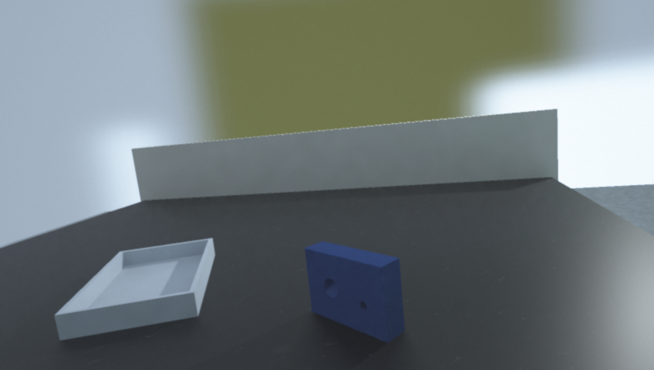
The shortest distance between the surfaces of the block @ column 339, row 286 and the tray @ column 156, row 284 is 0.109 m.
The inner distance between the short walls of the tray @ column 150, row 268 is 0.177 m.
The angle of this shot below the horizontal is 9 degrees.
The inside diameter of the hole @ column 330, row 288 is 0.016 m.
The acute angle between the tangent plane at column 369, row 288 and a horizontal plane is 90 degrees.
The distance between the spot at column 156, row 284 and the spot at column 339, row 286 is 0.244 m.
